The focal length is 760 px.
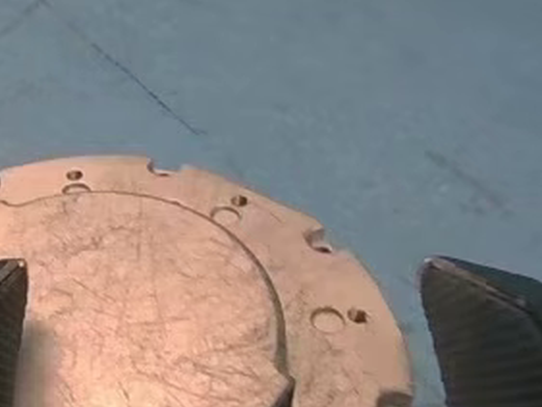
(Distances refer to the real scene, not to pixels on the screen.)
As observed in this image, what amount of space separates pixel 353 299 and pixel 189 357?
0.093ft

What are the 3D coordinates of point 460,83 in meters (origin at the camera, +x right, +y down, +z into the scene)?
(0.059, -0.038, 0.254)

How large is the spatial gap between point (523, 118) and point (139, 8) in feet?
0.427

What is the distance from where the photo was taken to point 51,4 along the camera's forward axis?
0.852 feet

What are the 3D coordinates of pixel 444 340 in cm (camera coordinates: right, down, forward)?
(2.1, 1.7, 10.0)

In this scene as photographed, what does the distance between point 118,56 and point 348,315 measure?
0.150 m

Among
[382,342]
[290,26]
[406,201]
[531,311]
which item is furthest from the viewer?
[290,26]

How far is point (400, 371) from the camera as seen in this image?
11.2cm

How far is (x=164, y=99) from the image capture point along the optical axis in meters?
0.227

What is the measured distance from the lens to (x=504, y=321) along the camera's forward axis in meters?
0.089

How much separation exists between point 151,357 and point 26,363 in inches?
0.70

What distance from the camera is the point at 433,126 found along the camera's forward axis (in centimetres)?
23.5

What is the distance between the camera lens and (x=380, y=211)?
8.01 inches

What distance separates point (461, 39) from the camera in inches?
10.86

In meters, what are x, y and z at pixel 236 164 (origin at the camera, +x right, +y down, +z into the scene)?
(-0.010, -0.010, 0.209)

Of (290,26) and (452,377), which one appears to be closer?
(452,377)

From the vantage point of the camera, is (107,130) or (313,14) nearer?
(107,130)

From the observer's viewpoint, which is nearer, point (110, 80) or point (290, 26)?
point (110, 80)

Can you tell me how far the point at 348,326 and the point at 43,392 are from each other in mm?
45

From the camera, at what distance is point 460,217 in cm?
20.7

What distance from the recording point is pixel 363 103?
9.40 inches

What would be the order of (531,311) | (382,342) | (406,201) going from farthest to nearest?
1. (406,201)
2. (382,342)
3. (531,311)

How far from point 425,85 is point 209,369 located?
0.168 meters
